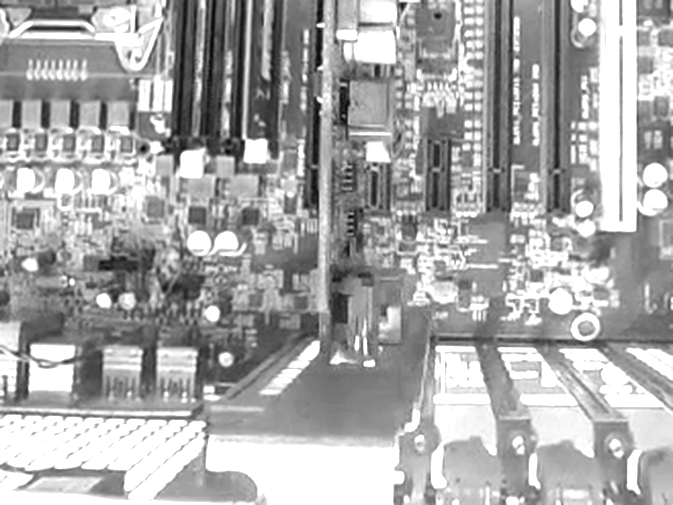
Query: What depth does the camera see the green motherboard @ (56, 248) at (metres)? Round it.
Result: 0.30
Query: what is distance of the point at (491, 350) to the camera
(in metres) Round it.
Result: 0.26
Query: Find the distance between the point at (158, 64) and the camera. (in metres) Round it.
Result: 0.29
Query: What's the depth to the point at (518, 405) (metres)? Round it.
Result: 0.18
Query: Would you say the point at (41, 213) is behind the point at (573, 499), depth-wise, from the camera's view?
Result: yep
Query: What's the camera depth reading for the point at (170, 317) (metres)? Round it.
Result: 0.29
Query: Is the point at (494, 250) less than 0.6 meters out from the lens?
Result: yep
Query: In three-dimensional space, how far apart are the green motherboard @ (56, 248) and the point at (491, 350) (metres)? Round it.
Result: 0.15
